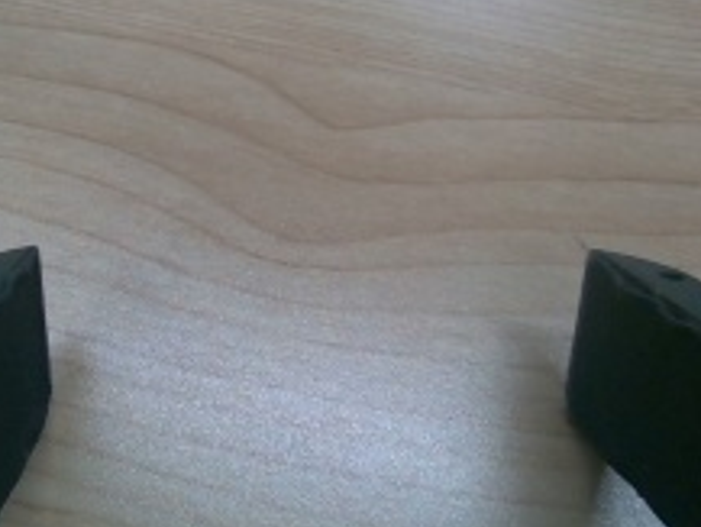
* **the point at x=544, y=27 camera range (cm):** 14.7
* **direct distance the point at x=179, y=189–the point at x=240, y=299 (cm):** 2.3
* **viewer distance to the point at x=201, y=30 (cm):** 13.5
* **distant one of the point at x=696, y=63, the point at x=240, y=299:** point at x=696, y=63
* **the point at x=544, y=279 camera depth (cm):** 12.0
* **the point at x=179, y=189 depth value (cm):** 11.8
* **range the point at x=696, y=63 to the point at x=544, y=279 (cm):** 6.1
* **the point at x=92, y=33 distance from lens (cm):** 13.2
